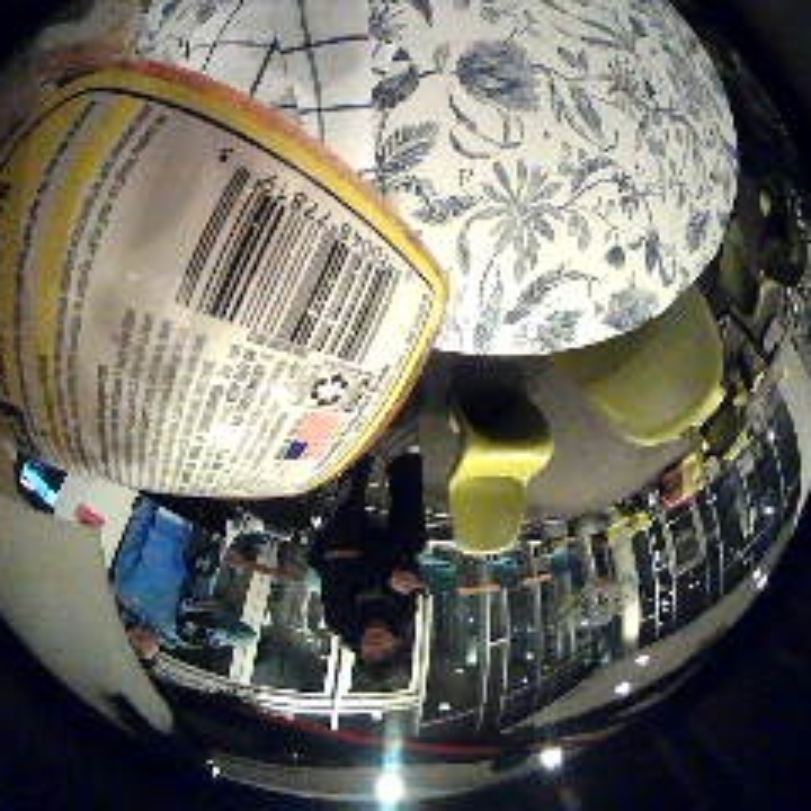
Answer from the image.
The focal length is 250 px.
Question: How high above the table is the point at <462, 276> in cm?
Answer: Its height is 0cm.

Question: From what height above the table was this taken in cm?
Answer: It's 27cm up.

